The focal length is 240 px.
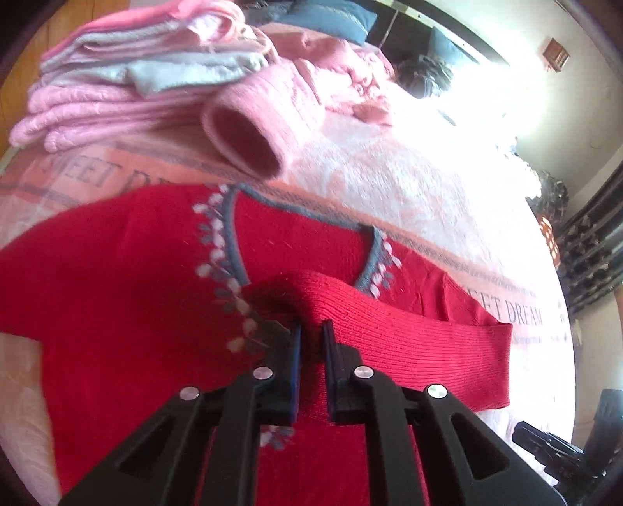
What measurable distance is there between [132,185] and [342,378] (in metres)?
0.286

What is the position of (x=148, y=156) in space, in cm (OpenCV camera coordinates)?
(-20.9, -13.8, 23.1)

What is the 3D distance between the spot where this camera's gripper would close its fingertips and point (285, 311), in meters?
0.017

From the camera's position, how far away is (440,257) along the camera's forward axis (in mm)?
302

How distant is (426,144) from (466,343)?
0.489 m

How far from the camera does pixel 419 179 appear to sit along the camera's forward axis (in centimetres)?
38.3

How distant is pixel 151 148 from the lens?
9.40 inches

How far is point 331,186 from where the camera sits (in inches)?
11.54

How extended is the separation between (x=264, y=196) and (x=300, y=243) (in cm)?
6.8

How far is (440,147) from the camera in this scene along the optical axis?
0.519 m

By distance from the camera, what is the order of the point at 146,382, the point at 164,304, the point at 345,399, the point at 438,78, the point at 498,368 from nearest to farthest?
the point at 345,399
the point at 146,382
the point at 164,304
the point at 498,368
the point at 438,78

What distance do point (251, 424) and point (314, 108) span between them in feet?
1.216

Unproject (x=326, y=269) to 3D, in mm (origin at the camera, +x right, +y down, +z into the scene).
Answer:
(14, 5, 230)

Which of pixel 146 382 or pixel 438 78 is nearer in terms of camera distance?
pixel 146 382

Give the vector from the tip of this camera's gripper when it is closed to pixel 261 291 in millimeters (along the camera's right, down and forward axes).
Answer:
(-30, -18, 11)

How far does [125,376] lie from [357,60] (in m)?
0.711

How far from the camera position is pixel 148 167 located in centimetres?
22.4

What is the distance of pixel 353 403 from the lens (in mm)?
68

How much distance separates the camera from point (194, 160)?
24.9 cm

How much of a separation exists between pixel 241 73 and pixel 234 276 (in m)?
0.257

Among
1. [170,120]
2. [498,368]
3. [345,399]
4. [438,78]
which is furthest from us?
[438,78]

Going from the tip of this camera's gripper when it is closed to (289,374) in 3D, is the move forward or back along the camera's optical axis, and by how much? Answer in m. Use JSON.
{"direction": "back", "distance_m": 0.052}

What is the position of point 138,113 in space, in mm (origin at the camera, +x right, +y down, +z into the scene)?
(-248, -214, 221)

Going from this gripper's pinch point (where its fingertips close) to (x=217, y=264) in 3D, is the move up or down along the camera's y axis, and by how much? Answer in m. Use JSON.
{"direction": "up", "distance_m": 0.035}

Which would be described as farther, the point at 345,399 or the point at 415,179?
the point at 415,179

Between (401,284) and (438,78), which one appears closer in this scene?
(401,284)

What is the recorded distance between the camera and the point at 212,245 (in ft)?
0.672
